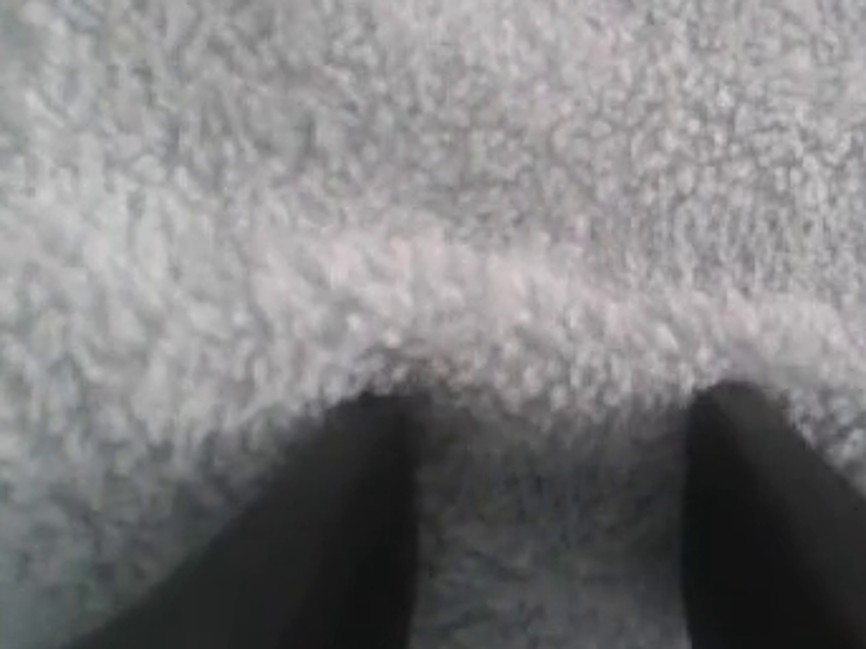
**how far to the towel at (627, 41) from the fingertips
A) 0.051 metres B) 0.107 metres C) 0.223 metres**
A

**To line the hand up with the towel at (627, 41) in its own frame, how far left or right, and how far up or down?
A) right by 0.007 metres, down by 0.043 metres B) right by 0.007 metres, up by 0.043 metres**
B

